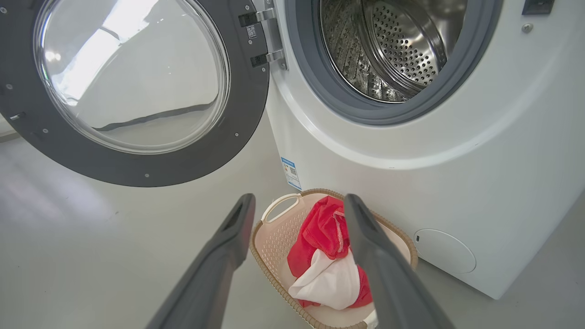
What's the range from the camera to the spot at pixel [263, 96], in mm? About 516 mm.
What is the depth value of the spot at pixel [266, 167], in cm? About 100.1 cm.
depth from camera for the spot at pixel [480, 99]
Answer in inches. About 10.8 in.
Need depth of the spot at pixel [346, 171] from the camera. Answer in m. About 0.517 m.
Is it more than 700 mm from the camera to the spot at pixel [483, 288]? No.
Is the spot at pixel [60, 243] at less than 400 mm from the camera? No.
